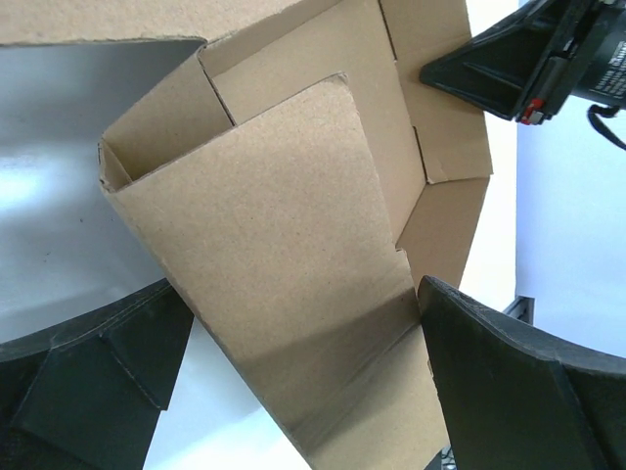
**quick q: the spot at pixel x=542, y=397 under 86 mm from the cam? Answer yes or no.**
Yes.

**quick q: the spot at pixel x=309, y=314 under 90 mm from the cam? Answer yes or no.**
No.

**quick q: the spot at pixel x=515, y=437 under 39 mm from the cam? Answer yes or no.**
No.

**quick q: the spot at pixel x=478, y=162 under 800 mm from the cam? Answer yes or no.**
Yes.

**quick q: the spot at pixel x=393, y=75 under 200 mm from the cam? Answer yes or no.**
No.

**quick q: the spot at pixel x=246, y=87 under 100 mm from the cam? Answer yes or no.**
No.

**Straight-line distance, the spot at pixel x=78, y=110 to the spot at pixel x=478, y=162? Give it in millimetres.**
Around 315 mm.

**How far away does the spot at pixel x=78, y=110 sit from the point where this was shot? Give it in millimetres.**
Around 150 mm.

